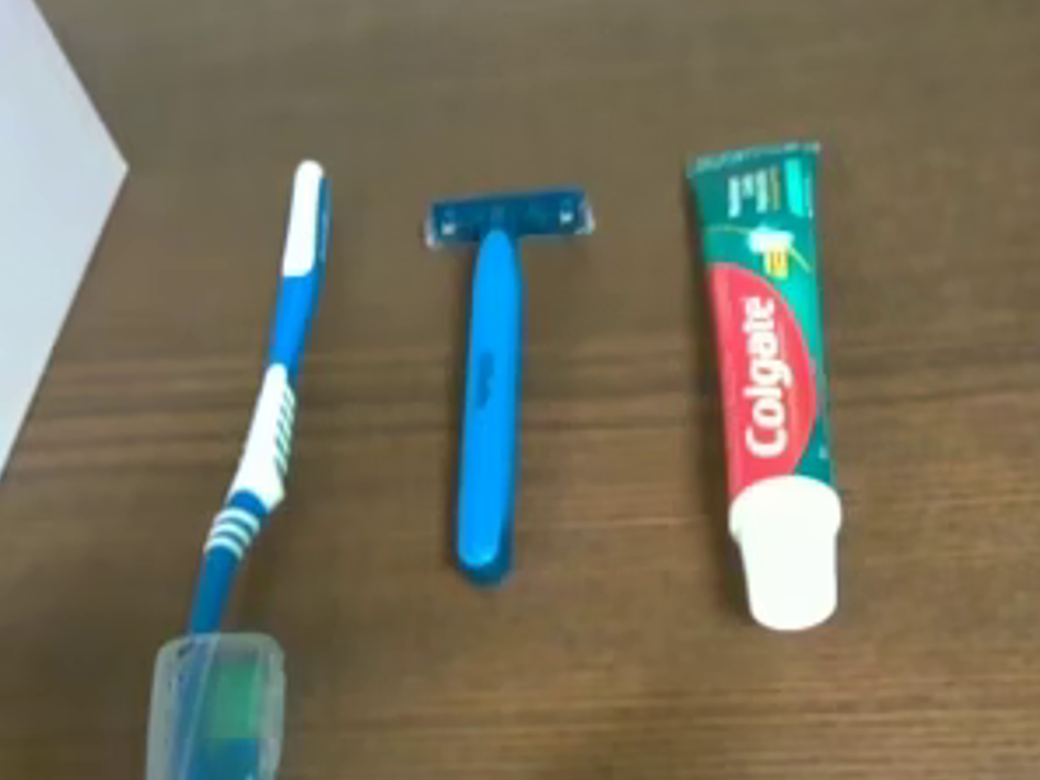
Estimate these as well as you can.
required jaw opening for the toothpaste tube at pixel column 747, row 183: 0.8 in
straight-line distance the toothbrush at pixel column 257, row 480 to the toothpaste tube at pixel column 747, row 183: 5.5 in
closer: the toothbrush at pixel column 257, row 480 or the blue razor at pixel column 484, row 218: the toothbrush
